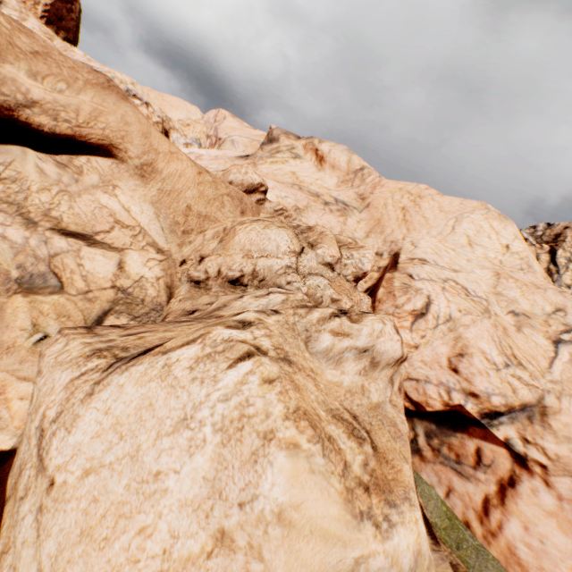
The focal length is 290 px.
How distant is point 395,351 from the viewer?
586 centimetres

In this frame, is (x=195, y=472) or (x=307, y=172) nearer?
(x=195, y=472)

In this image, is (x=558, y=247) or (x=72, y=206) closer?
(x=72, y=206)

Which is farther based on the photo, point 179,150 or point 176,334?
point 179,150

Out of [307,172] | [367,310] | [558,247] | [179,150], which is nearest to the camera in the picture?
[179,150]

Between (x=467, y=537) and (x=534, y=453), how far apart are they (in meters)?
4.56

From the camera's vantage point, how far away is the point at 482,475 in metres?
12.4

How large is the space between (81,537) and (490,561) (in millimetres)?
15372

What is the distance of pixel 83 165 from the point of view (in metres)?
10.8

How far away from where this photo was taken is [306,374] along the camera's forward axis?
4.54m

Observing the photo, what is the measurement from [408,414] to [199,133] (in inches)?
2174

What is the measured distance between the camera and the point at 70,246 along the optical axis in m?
8.66

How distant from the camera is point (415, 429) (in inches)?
600

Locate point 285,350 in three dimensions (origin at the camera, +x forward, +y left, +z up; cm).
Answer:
(459, 1, -104)

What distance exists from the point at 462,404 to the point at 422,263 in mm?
8023

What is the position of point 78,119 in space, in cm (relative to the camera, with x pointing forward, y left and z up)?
(1019, 740, 594)

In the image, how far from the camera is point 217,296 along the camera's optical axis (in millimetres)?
10586

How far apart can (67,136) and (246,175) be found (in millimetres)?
8394

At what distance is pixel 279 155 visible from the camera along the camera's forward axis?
32375 mm

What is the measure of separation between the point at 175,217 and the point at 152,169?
2087 millimetres

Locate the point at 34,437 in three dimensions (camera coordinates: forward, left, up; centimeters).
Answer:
(488, 429, -258)

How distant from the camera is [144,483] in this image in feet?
11.1

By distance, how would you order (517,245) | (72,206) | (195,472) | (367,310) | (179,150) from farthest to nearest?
(517,245), (367,310), (179,150), (72,206), (195,472)
